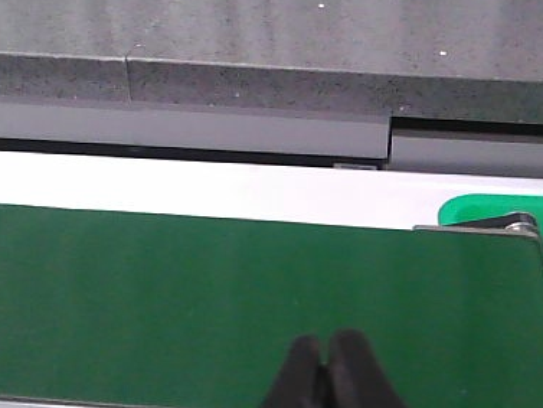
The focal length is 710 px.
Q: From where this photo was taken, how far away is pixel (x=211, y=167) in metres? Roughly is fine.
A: about 0.63 meters
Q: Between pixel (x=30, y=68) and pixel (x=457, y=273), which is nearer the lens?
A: pixel (x=457, y=273)
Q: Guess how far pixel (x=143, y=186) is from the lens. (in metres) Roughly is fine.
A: about 0.61 meters
